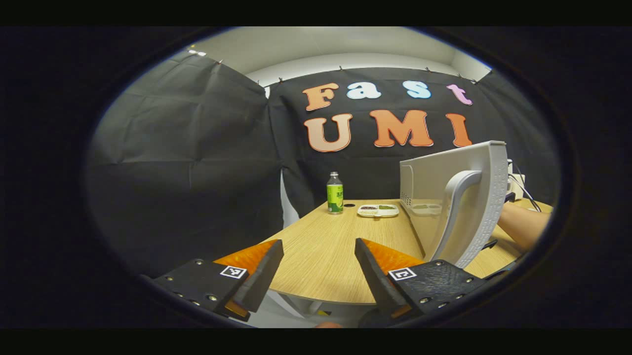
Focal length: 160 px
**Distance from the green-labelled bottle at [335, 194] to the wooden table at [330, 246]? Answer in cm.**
28.3 cm

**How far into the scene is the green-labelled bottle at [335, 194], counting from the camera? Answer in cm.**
61.7 cm

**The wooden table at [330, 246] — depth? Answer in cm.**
36.8 cm

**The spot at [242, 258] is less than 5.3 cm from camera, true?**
no

